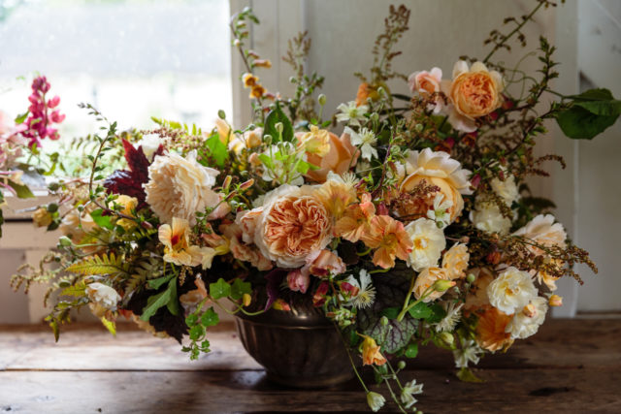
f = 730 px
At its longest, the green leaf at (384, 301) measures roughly 0.101 metres.
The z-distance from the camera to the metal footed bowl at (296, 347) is 0.951 metres.
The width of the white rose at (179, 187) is 0.083 metres.
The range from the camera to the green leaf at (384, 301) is 0.868 metres.
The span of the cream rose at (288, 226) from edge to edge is 0.099 metres.
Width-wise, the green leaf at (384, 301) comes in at 0.067 metres.
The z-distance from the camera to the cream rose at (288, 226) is 0.811 metres.
